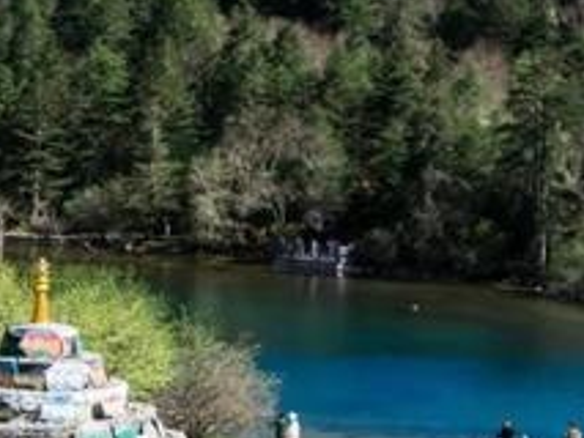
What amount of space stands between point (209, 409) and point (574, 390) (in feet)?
77.1

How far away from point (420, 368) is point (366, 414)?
10.5 m

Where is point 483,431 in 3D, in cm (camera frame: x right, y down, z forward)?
(625, 691, 6397)

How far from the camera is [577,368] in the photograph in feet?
252

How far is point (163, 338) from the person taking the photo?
49674 mm

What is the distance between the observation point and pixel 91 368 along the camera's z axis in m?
32.6

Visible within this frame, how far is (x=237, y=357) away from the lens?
54.1 metres

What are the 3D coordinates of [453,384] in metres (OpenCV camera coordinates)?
(5.96, 6.11, 72.36)

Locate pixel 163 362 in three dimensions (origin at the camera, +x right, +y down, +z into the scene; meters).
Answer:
(-3.11, 3.48, 48.38)

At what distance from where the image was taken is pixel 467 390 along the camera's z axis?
234 feet

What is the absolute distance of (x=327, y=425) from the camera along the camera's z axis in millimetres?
63469

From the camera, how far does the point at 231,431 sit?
175 ft

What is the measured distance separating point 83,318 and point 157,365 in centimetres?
261

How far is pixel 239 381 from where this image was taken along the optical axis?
53.2m

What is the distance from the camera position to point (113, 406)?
3234 cm

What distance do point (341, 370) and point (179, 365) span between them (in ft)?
73.6

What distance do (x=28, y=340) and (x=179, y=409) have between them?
19.4 meters
